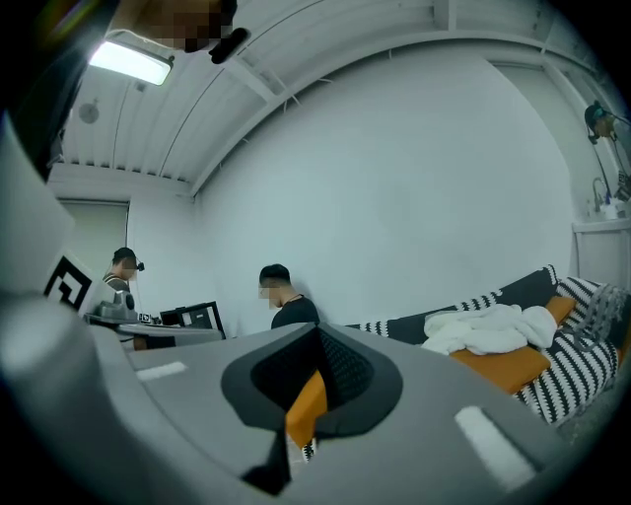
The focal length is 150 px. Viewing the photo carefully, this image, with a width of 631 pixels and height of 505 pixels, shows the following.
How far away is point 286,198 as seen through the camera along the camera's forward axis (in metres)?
1.25

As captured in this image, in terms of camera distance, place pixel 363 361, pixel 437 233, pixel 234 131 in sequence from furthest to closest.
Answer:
pixel 234 131 → pixel 437 233 → pixel 363 361

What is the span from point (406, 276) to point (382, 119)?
113.9 cm

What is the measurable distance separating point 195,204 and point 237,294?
6.939 feet

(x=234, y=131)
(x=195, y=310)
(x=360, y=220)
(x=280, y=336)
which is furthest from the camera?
(x=234, y=131)

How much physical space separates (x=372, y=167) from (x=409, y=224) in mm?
460

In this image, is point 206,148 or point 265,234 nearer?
point 265,234

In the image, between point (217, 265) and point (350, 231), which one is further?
point (217, 265)

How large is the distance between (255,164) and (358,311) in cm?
182.4

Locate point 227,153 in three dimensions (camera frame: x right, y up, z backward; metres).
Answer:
(-1.368, 1.520, -1.851)

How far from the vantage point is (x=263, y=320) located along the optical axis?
1.36 m

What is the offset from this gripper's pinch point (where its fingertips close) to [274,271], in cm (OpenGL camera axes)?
(-25.2, -7.4, -80.5)

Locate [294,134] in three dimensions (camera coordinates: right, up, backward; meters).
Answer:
(-0.214, 1.171, -1.253)

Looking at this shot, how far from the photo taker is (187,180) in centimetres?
224.1

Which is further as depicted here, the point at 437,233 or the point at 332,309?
the point at 332,309

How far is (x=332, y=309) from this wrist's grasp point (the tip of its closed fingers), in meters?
0.97

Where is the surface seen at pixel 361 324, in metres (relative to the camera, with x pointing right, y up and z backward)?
(0.300, -0.477, -0.898)

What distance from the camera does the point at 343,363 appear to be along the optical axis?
74 mm

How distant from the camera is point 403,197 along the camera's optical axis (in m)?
0.80

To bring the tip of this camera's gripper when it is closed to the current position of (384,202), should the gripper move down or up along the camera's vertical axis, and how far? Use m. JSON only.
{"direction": "up", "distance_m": 0.360}

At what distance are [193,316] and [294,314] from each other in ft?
3.93

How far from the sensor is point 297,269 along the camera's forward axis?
1167 mm

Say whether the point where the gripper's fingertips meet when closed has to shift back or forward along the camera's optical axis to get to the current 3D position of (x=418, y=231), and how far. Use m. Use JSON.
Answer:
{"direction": "forward", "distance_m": 0.654}

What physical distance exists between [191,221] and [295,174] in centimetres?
232.4

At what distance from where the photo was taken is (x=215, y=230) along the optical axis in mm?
1929

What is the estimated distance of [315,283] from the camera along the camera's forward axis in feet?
3.56

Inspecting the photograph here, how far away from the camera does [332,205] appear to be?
3.394 ft
